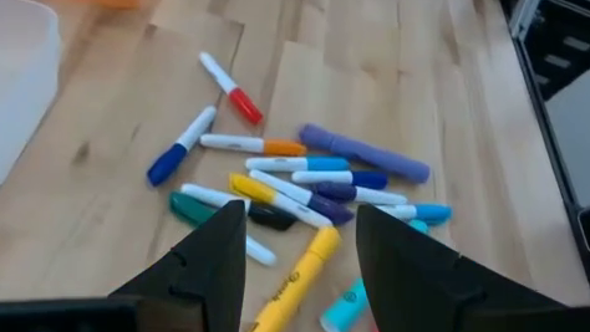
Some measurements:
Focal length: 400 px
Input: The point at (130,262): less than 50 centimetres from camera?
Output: yes
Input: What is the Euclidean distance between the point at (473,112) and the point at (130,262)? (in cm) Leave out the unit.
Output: 38.7
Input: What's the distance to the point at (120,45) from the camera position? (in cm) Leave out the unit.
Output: 34.1
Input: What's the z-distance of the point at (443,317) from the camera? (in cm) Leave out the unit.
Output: 6.7
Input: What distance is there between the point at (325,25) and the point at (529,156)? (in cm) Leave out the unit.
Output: 26.5
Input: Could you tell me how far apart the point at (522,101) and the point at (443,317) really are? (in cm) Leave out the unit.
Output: 51.4
